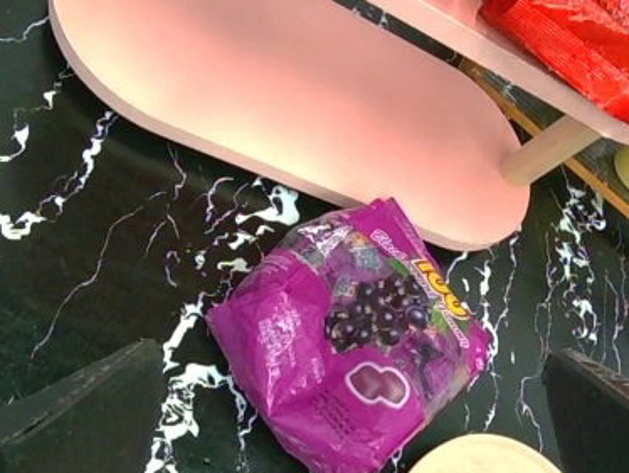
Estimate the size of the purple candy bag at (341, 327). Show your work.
Real size ≈ 13.7 cm
Edges: (281, 244), (418, 432)
Size in the image = √((418 - 281)² + (432 - 244)²) = 233 px
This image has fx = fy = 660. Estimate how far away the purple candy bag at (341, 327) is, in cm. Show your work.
Distance = focal length × real size / size in the image = 660 × 13.7 / 233 = 38.8 cm
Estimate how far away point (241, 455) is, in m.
0.382
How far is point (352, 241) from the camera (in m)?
0.418
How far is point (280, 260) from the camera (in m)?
0.390
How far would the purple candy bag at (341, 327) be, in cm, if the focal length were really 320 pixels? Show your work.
Distance = focal length × real size / size in the image = 320 × 13.7 / 233 = 18.8 cm
